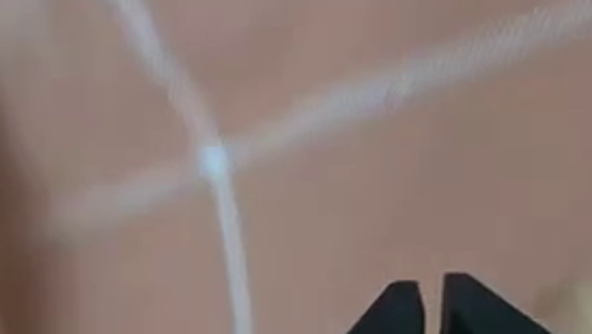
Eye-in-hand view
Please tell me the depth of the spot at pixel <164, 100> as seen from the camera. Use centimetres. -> Close to 22.4 cm.
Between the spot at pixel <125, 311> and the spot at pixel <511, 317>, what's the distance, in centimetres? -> approx 16.5 cm
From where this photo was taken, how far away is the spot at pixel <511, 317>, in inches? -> It's roughly 3.5 in from the lens.
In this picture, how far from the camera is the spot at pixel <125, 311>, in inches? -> The depth is 9.0 in.
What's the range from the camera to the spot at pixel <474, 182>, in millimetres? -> It's roughly 173 mm from the lens.
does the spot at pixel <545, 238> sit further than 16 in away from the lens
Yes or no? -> No.
